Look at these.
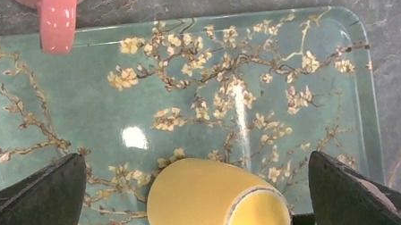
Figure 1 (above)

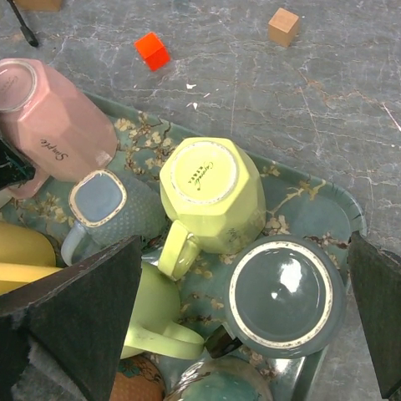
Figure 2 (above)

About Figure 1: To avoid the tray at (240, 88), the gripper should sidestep left.
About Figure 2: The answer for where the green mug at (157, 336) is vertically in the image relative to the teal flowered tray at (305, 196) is down.
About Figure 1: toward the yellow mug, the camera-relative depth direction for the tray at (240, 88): closer
